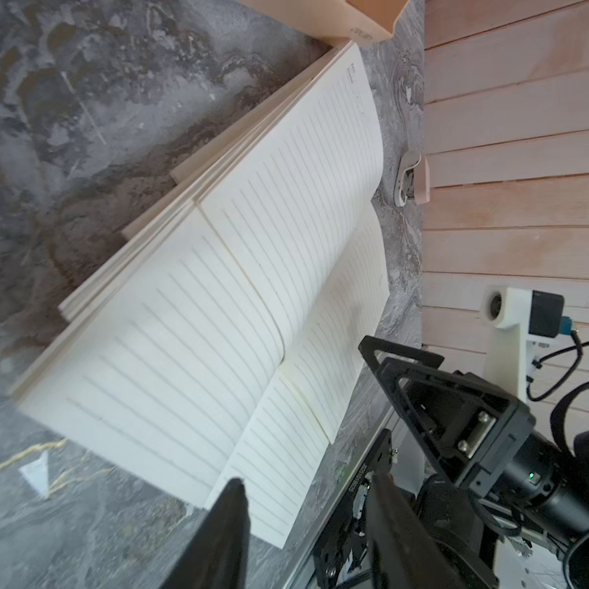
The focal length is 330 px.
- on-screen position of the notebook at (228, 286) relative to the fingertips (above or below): above
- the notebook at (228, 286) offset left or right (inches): left 1.7
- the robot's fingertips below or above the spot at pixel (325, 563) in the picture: above
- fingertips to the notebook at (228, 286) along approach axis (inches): 3.8
